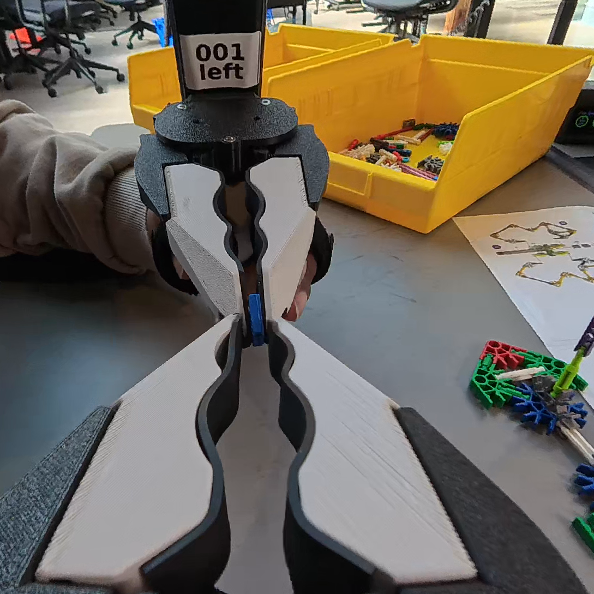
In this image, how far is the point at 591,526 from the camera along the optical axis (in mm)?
202

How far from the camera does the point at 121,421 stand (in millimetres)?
86

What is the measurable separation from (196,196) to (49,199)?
0.196m

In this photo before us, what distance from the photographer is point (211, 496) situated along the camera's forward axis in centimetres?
7.0

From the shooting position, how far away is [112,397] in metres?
0.263

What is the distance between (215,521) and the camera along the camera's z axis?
0.215 feet

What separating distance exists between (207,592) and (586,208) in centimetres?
47.6

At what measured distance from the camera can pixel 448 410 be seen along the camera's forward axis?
26.0cm

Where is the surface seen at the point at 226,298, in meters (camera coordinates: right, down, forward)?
(-0.027, 0.002, 0.161)

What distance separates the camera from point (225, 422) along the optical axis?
0.103 m

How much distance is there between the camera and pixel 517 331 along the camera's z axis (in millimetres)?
322

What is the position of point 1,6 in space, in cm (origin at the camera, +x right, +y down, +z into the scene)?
(-238.4, -225.8, 374.9)

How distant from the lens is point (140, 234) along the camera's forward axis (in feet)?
1.030

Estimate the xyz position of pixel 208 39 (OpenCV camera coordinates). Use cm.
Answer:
(-4.4, -11.8, 22.9)
